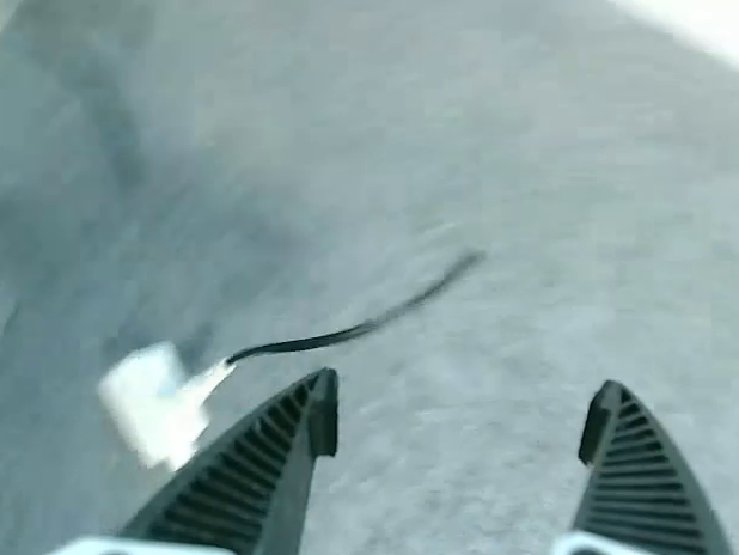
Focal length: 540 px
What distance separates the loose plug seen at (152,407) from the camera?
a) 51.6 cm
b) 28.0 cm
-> b
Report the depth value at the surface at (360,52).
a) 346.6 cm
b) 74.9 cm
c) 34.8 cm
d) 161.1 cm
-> c
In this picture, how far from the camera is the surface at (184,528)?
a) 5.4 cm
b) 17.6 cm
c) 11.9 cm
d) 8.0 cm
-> d
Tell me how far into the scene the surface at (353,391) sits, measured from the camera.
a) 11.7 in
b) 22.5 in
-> a
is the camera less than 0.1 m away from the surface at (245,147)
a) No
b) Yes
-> a
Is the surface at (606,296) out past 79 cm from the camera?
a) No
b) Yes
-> a
